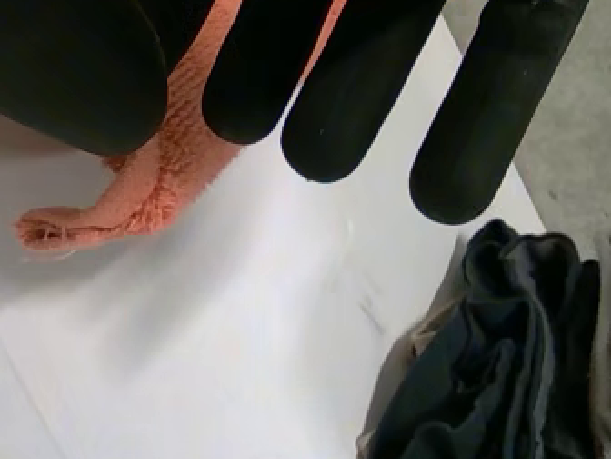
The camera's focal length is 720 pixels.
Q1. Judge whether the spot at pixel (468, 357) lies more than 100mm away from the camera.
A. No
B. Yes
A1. B. Yes

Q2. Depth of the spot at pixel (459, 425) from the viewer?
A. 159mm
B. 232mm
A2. B. 232mm

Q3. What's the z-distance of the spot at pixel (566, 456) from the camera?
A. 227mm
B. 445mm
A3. A. 227mm

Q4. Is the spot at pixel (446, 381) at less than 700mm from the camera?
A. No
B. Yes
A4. B. Yes

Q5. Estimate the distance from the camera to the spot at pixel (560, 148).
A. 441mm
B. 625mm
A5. B. 625mm

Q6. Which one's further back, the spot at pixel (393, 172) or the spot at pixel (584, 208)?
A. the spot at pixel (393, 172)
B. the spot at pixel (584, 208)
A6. B. the spot at pixel (584, 208)

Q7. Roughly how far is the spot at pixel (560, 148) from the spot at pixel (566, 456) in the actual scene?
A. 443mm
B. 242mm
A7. A. 443mm

